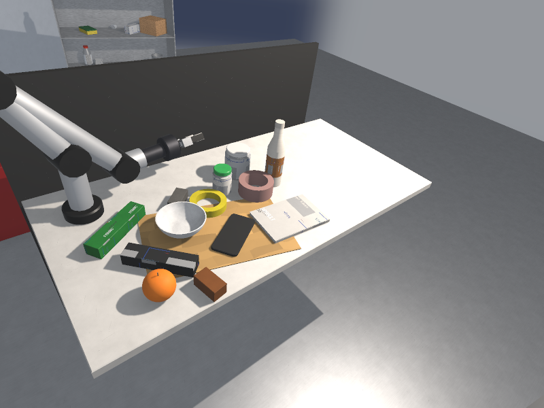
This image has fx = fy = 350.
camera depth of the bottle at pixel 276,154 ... 111.8 centimeters.
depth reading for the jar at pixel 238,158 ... 115.3 centimeters.
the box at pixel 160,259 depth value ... 85.0 centimeters.
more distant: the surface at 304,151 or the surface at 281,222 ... The surface at 304,151.
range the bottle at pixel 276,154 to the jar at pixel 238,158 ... 13.1 centimeters.
